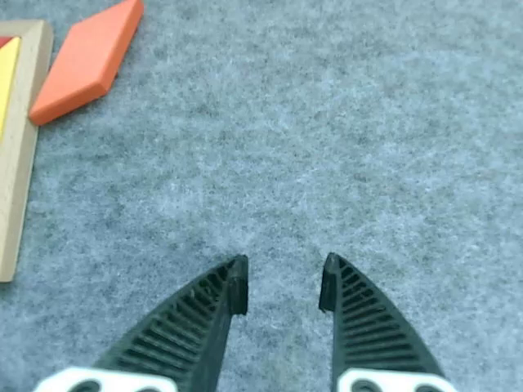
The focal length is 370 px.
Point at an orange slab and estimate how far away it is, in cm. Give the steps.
Pixel: (90, 57)
Edges: (61, 48), (115, 75)
Size in the image = √((115 - 61)² + (75 - 48)²) = 60 px
Real size ≈ 2.7 cm
Depth = focal length · real size / size in the image = 370 · 2.7 / 60 = 16.7 cm
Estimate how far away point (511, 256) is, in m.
0.14
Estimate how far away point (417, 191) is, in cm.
15.1
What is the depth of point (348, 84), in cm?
16.5
